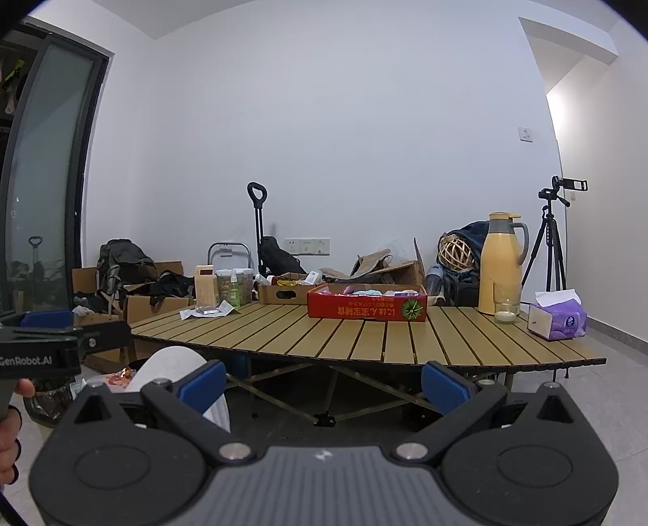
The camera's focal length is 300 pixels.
The distance between the camera and the spot at [579, 339] comes out to 0.5 metres.
The straight-line distance between the spot at [124, 159] and the spot at [281, 81] is 1.3 metres.
The range from the camera to the spot at [281, 81] is 1.5 metres.
In this image, the depth of the spot at [337, 87] is roughly 1.4 metres.
